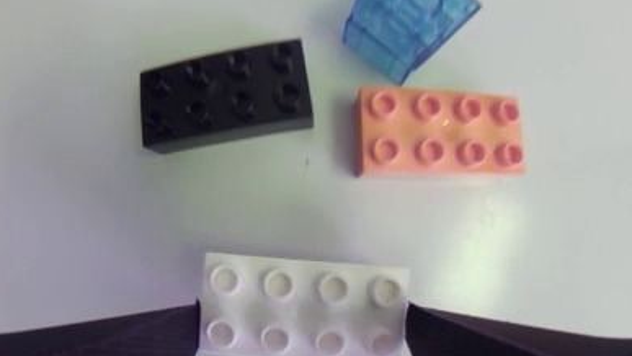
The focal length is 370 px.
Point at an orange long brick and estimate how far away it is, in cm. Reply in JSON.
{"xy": [438, 133], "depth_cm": 12.1}
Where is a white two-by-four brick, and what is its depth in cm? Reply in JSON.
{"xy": [306, 314], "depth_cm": 11.0}
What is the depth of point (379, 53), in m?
0.128
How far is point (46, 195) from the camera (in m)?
0.144
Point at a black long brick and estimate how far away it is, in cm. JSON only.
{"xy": [227, 95], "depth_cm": 12.2}
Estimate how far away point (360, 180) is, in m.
0.141
